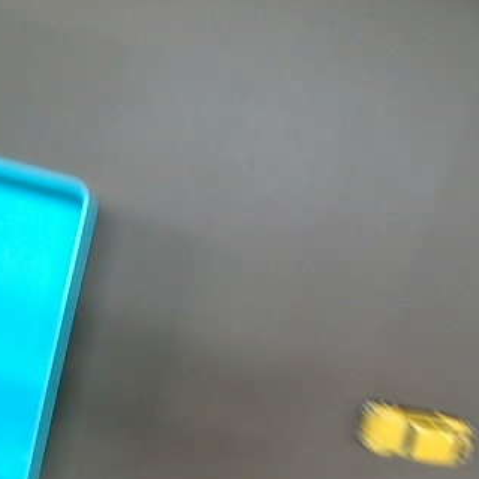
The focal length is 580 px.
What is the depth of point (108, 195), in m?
0.55
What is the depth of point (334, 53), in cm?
52.7
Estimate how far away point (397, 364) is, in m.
0.58
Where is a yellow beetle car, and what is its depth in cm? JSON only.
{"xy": [415, 434], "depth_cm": 54.2}
